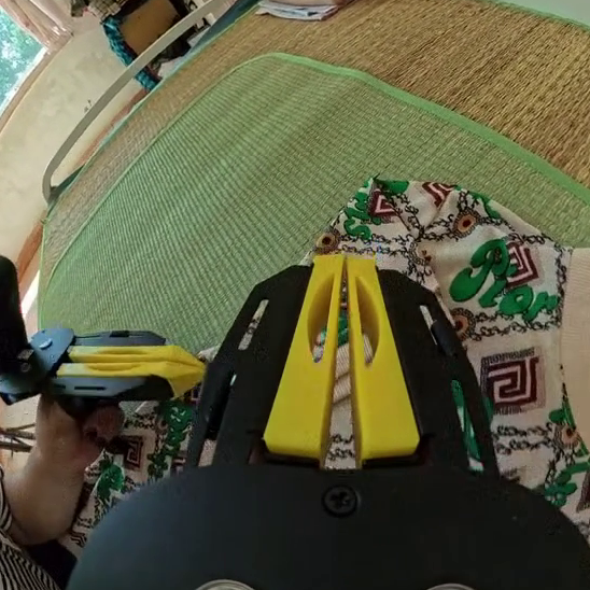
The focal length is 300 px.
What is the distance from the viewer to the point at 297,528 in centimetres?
4.4

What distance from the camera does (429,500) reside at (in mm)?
45

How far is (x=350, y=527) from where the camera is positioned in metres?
0.044

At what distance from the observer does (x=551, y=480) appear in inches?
5.16

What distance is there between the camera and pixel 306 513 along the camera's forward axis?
0.046m

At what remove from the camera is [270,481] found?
2.03 inches

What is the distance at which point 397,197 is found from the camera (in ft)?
0.778

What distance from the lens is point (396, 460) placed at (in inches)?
2.35

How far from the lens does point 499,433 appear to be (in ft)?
0.515

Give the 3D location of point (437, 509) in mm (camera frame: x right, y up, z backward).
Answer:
(24, -40, -43)
